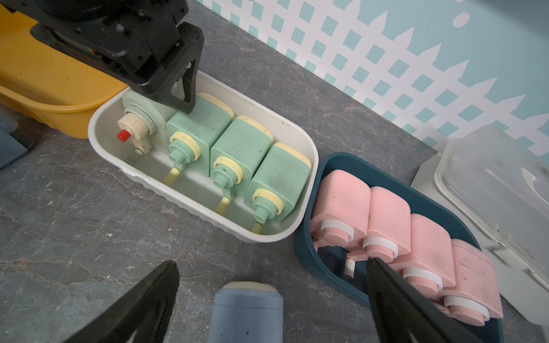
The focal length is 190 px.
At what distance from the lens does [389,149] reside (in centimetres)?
42.0

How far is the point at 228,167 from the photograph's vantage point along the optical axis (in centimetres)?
20.2

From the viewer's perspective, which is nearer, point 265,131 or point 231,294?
point 231,294

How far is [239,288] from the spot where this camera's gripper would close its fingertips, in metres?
0.07

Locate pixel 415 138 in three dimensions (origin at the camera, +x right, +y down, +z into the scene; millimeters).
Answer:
(357, -63, 471)

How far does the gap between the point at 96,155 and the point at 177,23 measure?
203 millimetres

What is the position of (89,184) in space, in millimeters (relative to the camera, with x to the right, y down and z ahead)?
(-211, 20, 223)

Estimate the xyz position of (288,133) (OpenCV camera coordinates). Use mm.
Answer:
(26, -46, 283)

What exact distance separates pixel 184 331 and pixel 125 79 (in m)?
0.21

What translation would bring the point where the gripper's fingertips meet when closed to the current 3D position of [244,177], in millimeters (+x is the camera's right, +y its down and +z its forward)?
(-29, -39, 120)

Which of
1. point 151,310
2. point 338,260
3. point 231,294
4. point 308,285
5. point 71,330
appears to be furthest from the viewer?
point 338,260

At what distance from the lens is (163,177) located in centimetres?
24.8

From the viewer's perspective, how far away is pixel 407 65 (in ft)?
1.37

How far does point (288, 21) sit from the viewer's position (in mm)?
467

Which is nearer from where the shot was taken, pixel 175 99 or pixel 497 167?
pixel 175 99

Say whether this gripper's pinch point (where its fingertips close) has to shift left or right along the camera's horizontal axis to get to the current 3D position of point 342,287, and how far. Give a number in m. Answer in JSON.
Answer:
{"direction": "right", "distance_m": 0.069}

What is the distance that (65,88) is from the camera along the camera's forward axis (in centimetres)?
27.0

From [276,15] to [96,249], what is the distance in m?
0.54

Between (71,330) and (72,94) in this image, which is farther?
(72,94)

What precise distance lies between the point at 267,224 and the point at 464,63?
48.3cm

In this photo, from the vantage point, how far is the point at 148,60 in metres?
0.13

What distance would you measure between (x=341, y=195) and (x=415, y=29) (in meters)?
0.38

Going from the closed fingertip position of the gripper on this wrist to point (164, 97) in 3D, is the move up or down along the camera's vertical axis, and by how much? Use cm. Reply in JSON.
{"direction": "up", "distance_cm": 10.2}

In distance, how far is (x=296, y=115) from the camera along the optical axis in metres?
0.39

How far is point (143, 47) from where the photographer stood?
119 millimetres

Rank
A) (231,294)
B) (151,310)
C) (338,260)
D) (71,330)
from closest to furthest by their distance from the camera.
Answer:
1. (151,310)
2. (231,294)
3. (71,330)
4. (338,260)

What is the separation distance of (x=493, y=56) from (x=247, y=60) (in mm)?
472
